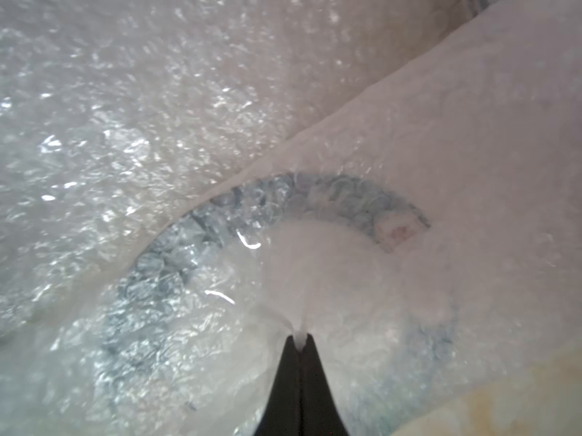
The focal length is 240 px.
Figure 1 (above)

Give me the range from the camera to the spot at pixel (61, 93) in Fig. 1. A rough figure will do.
roughly 104 mm
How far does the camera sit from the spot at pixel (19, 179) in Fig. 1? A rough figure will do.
roughly 106 mm
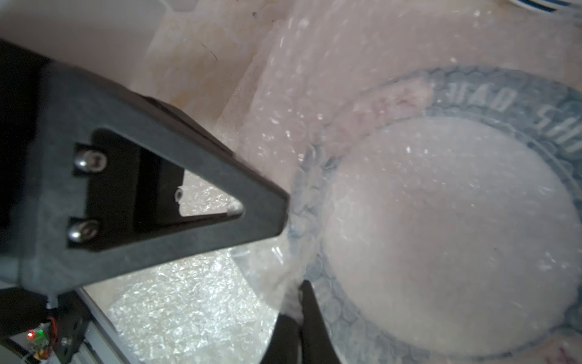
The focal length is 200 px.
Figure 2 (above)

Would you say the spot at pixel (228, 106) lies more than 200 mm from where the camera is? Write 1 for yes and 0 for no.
1
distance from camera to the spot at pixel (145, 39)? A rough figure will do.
roughly 364 mm
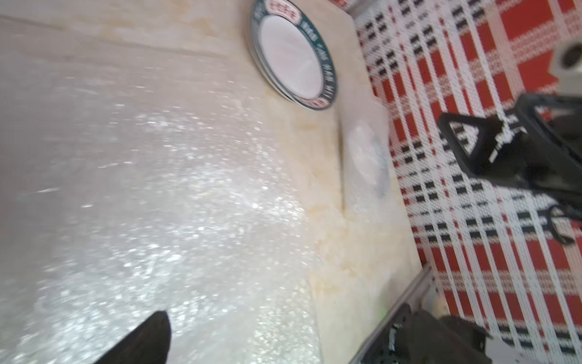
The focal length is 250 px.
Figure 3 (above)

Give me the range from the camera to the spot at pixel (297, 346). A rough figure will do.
roughly 321 mm
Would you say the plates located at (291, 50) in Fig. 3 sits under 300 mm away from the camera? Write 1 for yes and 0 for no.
0
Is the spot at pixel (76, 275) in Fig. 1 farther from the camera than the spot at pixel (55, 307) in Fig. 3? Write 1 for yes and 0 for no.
0
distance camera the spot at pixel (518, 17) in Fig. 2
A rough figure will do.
roughly 145 mm
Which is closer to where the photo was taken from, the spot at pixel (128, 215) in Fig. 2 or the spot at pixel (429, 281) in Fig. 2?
the spot at pixel (128, 215) in Fig. 2
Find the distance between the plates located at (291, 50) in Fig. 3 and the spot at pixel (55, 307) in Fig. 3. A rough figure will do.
roughly 460 mm
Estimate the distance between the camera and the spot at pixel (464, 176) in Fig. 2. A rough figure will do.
roughly 141 mm
